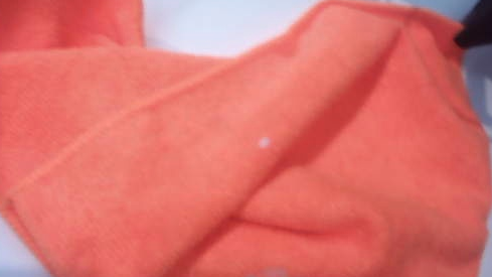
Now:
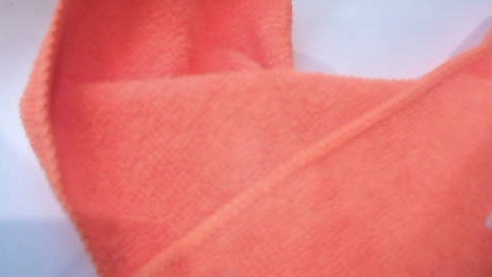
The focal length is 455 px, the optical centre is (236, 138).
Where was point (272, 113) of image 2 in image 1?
[117, 75]
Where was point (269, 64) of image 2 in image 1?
[124, 44]
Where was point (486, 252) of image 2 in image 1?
[257, 163]
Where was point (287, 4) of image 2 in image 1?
[137, 2]
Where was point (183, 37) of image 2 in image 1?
[54, 23]
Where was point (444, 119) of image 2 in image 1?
[246, 83]
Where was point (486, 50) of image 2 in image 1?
[287, 39]
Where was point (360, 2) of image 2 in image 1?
[205, 4]
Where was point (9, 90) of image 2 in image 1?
out of view
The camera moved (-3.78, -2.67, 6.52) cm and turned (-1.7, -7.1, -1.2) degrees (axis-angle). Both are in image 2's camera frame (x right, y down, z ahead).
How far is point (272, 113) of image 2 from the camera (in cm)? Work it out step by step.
Same point in image 1: (117, 75)
Lens distortion: small
Corrected for the turn = (117, 75) rotated by (1.7, 7.1, 1.2) degrees = (177, 61)
Parallax in x = 177 - 272 = -95 px
Pixels from centre = 177 - 236 = -59 px
Depth = (focal length · move right - pixels from centre · move ahead) / parallax = (455 · (-3.78) - (-59) · 6.52) / (-95) = (-1719.9 - (-384.68)) / (-95) = -1335.22 / (-95) = 14.1 cm
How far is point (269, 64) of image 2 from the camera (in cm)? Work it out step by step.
Same point in image 1: (124, 44)
Lens distortion: small
Corrected for the turn = (124, 44) rotated by (1.7, 7.1, 1.2) degrees = (184, 30)
Parallax in x = 184 - 269 = -85 px
Pixels from centre = 184 - 236 = -52 px
Depth = (focal length · move right - pixels from centre · move ahead) / parallax = (455 · (-3.78) - (-52) · 6.52) / (-85) = (-1719.9 - (-339.04)) / (-85) = -1380.86 / (-85) = 16.2 cm
